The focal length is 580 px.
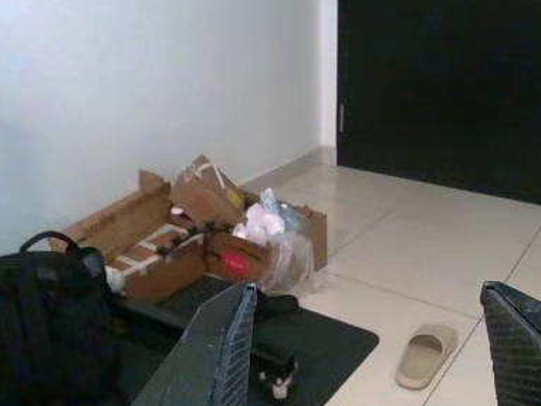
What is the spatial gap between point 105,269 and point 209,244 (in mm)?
333

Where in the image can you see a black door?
(474, 34)

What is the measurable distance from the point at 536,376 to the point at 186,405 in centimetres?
5.0

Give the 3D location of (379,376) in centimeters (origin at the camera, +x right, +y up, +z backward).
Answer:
(23.7, -37.7, -122.7)

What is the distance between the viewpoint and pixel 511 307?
0.316ft

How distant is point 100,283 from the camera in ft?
4.124

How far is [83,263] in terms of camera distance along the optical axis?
1219 mm

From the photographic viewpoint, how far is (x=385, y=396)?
46.02 inches

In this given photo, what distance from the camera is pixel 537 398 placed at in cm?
7.8

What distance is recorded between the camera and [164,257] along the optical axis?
147.9 centimetres

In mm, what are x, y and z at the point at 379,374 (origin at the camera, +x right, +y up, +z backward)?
(238, -372, -1232)

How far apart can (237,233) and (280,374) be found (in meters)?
0.462

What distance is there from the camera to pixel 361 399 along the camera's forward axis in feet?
3.839

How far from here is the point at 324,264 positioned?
159.9 cm
